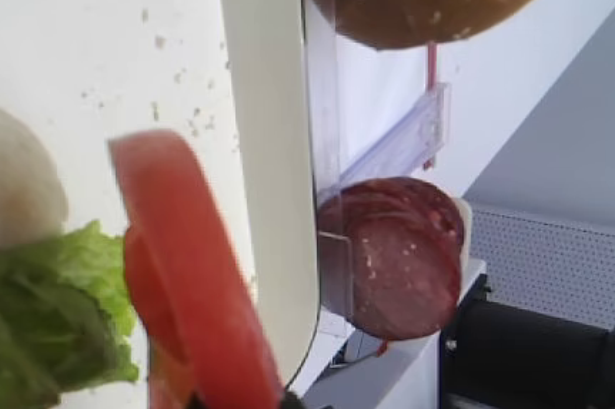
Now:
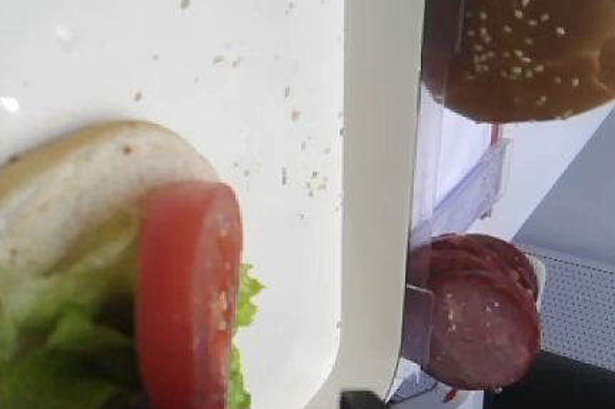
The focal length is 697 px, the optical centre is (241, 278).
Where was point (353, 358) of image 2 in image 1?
[273, 315]
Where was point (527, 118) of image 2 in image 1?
[425, 41]
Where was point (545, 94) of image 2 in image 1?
[439, 10]
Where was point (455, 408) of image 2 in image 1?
[407, 366]
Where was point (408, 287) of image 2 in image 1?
[322, 234]
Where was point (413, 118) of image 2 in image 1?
[300, 47]
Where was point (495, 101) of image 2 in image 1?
[389, 23]
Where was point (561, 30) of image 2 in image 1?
out of view
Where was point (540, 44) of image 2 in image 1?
out of view
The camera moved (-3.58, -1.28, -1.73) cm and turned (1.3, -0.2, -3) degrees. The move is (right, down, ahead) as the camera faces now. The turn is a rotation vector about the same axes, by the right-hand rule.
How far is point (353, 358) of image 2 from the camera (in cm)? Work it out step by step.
Match in image 1: (273, 315)
Lens distortion: small
Corrected for the turn = (273, 315) rotated by (-1.3, 0.2, 3) degrees = (273, 333)
Parallax in x = 273 - 353 = -80 px
Pixels from centre = 273 - 241 = 32 px
Depth = (focal length * move right - pixels from centre * move ahead) / parallax = (697 * (-3.58) - 32 * (-1.73)) / (-80) = (-2495.26 - (-55.36)) / (-80) = -2439.9 / (-80) = 30.5 cm
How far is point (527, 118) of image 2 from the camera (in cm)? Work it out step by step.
Match in image 1: (425, 41)
Lens distortion: small
Corrected for the turn = (425, 41) rotated by (-1.3, 0.2, 3) degrees = (438, 68)
Parallax in x = 438 - 527 = -89 px
Pixels from centre = 438 - 241 = 197 px
Depth = (focal length * move right - pixels from centre * move ahead) / parallax = (697 * (-3.58) - 197 * (-1.73)) / (-89) = (-2495.26 - (-340.81)) / (-89) = -2154.45 / (-89) = 24.2 cm
